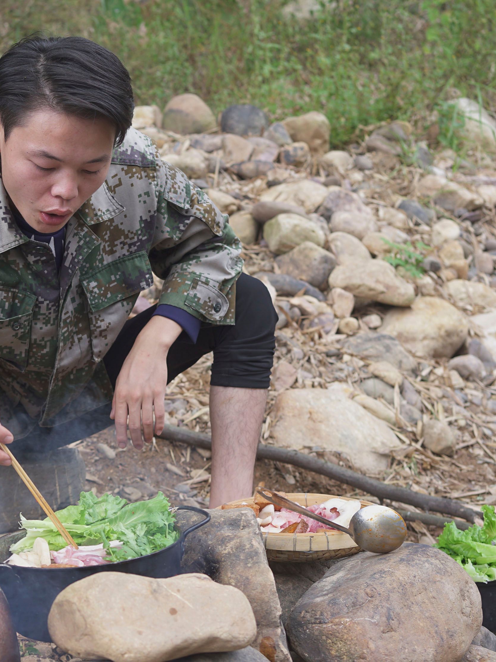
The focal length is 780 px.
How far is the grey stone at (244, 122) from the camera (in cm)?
600.0
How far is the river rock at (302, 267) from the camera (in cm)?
464.5
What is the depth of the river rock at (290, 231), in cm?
474.6
